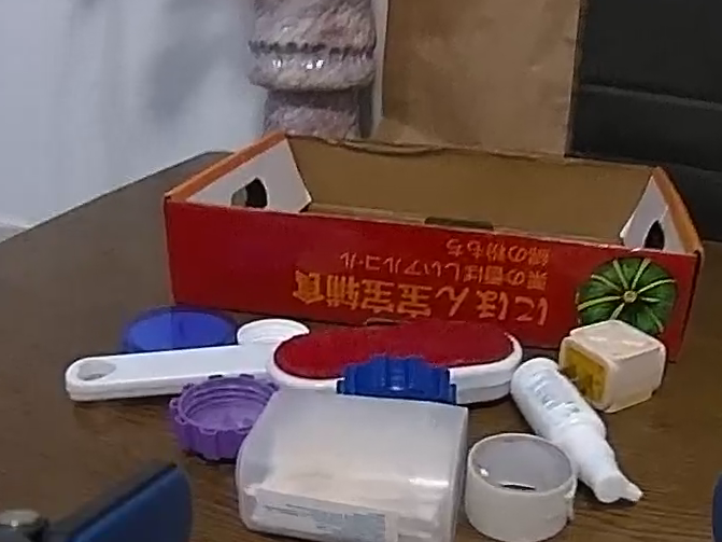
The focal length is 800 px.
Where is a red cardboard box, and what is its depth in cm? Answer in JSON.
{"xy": [312, 230], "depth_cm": 46.8}
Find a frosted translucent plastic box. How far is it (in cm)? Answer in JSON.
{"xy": [330, 469], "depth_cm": 29.4}
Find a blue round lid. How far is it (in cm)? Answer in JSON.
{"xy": [174, 328], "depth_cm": 43.7}
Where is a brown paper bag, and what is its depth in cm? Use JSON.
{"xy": [480, 59], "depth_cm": 76.9}
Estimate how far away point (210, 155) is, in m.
0.890
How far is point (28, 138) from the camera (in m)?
1.029
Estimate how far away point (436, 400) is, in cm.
34.6
